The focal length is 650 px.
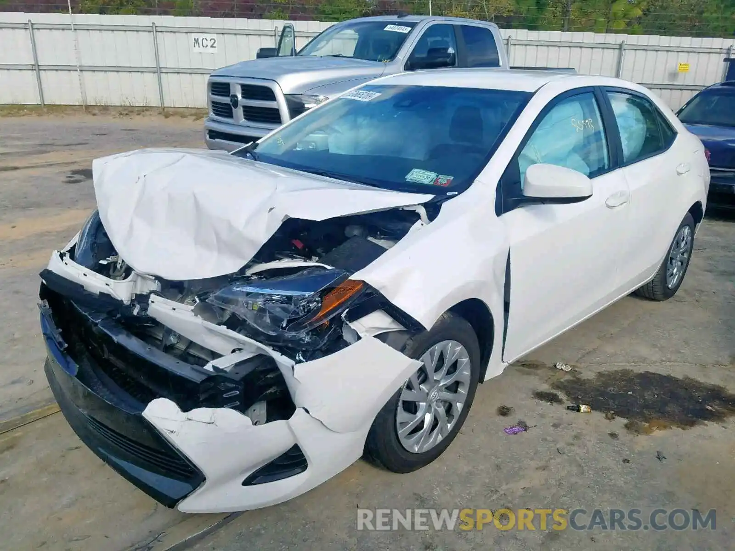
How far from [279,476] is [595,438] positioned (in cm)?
177

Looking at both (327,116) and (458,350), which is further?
(327,116)

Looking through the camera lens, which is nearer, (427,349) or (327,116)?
(427,349)

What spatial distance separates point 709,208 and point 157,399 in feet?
26.4

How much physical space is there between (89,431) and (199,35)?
17.0 meters

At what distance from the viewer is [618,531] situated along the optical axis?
9.05ft

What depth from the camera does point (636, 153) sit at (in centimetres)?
426

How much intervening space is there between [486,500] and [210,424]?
4.44 feet

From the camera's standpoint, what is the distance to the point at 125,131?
1474 centimetres

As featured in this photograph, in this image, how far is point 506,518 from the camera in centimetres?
281

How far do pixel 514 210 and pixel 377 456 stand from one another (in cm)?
137

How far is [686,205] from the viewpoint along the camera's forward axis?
15.8ft

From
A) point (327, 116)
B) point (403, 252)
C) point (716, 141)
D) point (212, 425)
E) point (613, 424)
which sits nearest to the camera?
point (212, 425)

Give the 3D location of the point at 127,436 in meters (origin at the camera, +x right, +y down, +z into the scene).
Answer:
(-0.93, 0.62, 2.49)

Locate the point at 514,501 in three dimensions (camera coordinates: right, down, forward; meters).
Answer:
(0.66, 1.02, 2.91)

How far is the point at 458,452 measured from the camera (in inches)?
128

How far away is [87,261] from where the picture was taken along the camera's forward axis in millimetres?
3186

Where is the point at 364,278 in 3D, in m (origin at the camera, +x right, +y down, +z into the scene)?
(-0.01, 0.01, 2.54)

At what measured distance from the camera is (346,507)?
2.85 m

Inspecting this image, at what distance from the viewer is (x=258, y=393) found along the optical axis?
2.40m

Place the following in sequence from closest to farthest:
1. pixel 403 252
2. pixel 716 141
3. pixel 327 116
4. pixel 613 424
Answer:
pixel 403 252 → pixel 613 424 → pixel 327 116 → pixel 716 141

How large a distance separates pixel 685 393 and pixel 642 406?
0.36 meters
